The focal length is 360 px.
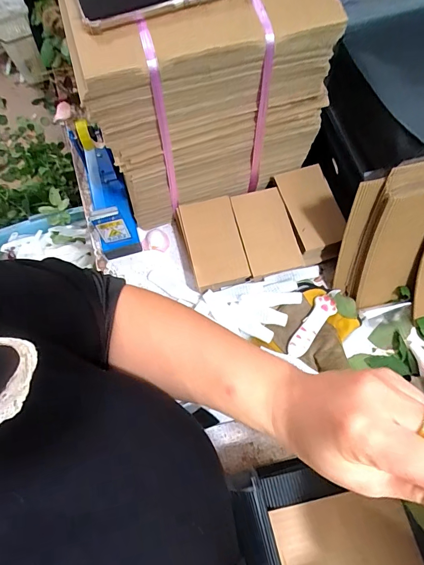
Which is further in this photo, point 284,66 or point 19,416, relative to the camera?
point 284,66

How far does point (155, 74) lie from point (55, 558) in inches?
15.61

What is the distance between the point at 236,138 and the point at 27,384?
0.430m

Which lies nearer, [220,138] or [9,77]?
[220,138]

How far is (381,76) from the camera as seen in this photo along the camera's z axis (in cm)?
45.5

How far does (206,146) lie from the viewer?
1.600 ft

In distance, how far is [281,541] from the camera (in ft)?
1.157

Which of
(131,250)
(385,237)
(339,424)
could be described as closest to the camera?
(339,424)

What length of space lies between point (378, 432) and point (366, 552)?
27.8 centimetres

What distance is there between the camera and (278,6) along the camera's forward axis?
38.8cm

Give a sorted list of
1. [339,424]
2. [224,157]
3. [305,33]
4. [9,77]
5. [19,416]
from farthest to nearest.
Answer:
[9,77], [224,157], [305,33], [339,424], [19,416]

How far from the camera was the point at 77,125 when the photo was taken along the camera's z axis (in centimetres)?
53.7

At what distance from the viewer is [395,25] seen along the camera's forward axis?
0.499 metres

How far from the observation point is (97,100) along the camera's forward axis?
369 mm

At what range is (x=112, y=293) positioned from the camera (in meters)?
0.303

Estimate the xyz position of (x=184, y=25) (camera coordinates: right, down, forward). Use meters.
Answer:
(-0.028, -0.264, 0.369)

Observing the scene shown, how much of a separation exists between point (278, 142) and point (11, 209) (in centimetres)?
155.6

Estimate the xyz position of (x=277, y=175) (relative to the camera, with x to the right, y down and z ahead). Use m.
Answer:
(0.108, -0.178, 0.599)

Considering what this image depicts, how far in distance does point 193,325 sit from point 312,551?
0.860 feet

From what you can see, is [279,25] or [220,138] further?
[220,138]

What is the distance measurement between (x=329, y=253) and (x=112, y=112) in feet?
1.214

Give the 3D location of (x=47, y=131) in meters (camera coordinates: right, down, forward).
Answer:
(-1.008, -0.930, 2.210)

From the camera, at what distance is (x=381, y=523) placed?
0.360 metres
